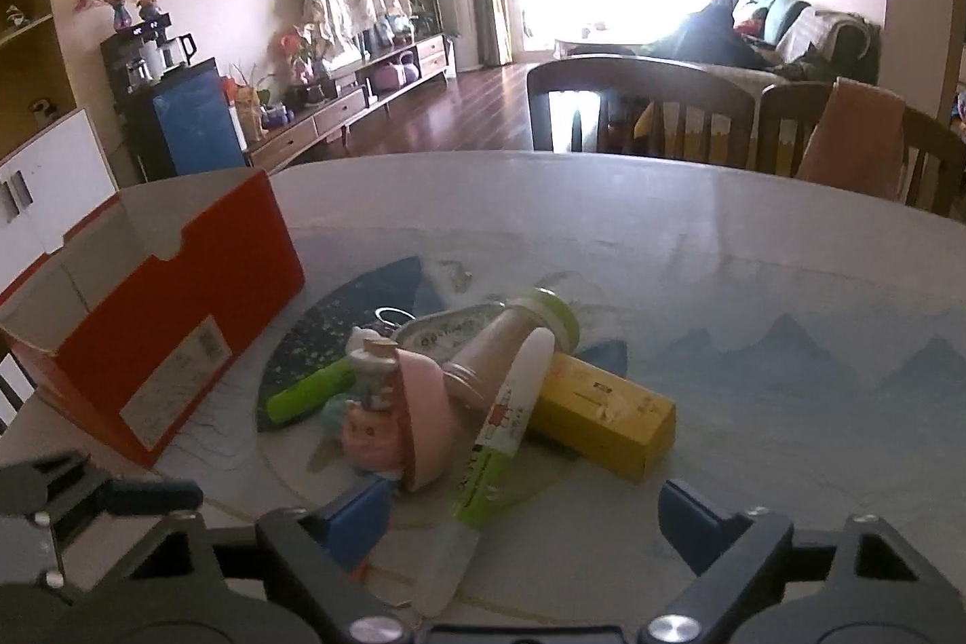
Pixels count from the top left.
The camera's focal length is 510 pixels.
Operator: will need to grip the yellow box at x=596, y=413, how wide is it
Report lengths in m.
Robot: 0.042 m
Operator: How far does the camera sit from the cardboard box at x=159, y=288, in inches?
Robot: 10.0 in
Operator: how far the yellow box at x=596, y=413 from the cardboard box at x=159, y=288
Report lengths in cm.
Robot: 27.4 cm
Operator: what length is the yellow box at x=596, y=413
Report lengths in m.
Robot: 0.068 m
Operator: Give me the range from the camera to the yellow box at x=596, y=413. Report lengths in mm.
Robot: 231 mm
